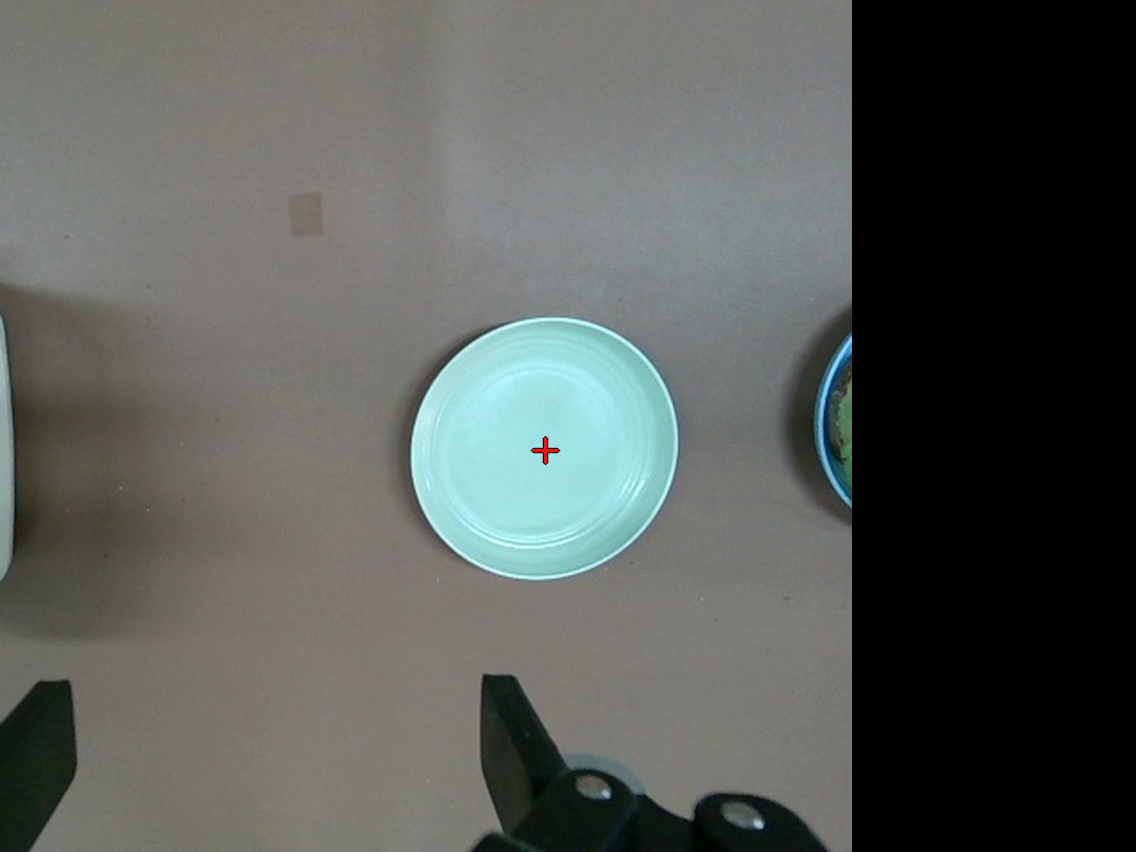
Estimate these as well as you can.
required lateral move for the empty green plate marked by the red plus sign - Right
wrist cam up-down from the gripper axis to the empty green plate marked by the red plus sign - Up 1.8 centimeters
